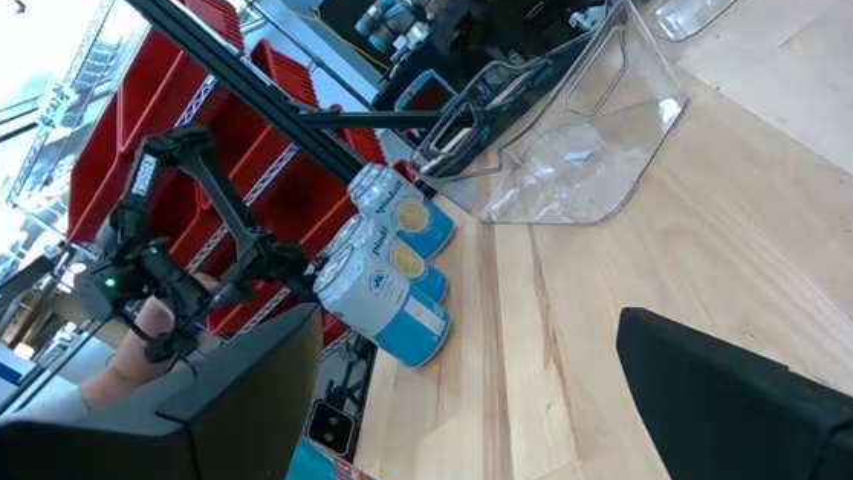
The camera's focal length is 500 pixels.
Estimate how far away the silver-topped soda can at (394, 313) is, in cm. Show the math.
Actual size ≈ 12.8 cm
Edges: (327, 263), (439, 347)
Size in the image = √((439 − 327)² + (347 − 263)²) = 140 px
Distance = focal length × actual size / size in the image = 500 × 12.8 / 140 = 45.7 cm
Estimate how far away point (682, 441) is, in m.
0.08
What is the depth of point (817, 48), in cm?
32.7
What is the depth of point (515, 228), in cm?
49.4
